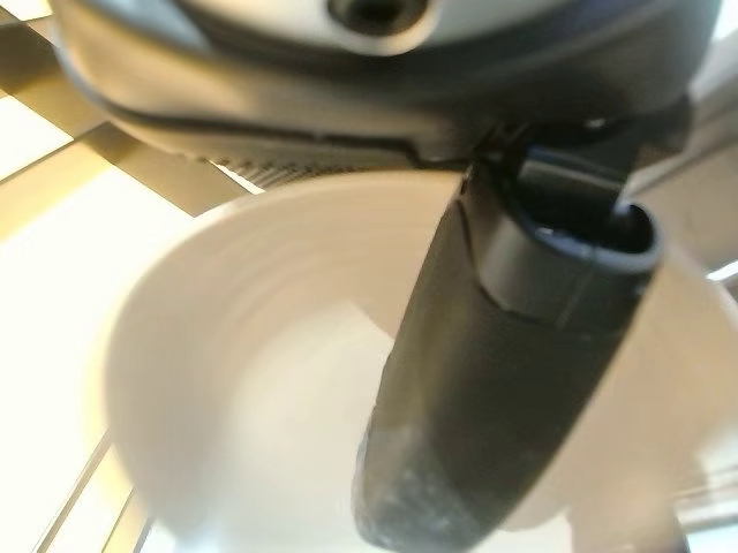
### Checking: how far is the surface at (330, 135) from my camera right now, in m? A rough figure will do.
Around 0.06 meters.

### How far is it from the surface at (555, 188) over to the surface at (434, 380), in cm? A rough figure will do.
Looks like 4 centimeters.

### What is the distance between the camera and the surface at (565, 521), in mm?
Roughly 119 millimeters.

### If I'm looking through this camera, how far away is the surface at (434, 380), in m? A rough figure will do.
0.06 meters or so.

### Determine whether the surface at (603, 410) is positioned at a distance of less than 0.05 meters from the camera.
No.

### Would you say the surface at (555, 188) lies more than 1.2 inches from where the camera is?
Yes.

